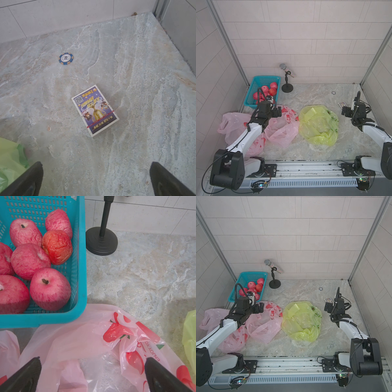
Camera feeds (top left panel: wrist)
- Along the approach direction, how far must the gripper still advance to reach the card box seen at (95,110)?
- About 125 mm
- Along the approach direction, how far must the gripper still advance to reach the blue poker chip seen at (66,58)?
- About 265 mm
- In the gripper's frame of reference, is the blue poker chip seen at (66,58) up or down from the jaws' axis, and how much?
- Up 55 mm
- The blue poker chip seen at (66,58): left or right of the hand?
- Left
- How much lateral travel brings the tool tip in line with the card box seen at (95,110)?
- Left 4 mm
